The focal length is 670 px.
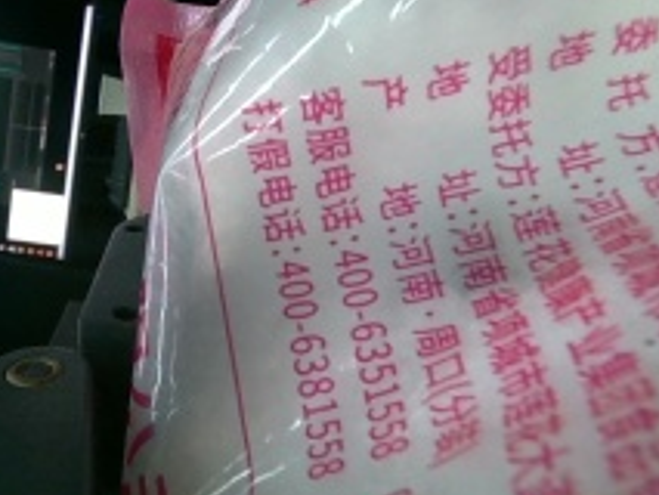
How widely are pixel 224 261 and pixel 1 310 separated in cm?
193.5

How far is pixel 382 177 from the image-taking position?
3.62 inches

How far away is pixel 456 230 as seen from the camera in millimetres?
90

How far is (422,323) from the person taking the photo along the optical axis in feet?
0.277

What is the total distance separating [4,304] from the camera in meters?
1.780

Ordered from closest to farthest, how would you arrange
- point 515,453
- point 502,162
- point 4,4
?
point 515,453 < point 502,162 < point 4,4

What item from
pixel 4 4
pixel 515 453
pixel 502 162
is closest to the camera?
pixel 515 453

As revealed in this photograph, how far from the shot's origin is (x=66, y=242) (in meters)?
1.655

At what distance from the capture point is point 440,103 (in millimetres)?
95

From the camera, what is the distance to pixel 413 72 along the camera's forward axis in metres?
0.096

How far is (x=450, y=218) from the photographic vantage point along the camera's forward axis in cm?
9.0

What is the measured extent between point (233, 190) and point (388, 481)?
4.2 cm

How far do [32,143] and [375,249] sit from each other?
5.539 feet

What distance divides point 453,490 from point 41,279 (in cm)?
188.4

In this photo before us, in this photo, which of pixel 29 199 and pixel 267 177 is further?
pixel 29 199

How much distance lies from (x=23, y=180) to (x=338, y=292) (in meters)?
1.700

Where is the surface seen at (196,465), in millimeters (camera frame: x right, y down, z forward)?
(-16, 26, 78)

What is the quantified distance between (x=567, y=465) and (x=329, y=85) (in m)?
0.056

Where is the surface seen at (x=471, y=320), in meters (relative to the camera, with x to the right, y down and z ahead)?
(0.017, 0.009, 0.084)

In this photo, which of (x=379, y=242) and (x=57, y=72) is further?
(x=57, y=72)

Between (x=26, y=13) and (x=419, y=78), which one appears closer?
(x=419, y=78)

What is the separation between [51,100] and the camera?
5.184 feet

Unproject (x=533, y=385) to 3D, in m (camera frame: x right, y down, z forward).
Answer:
(0.022, 0.015, 0.076)
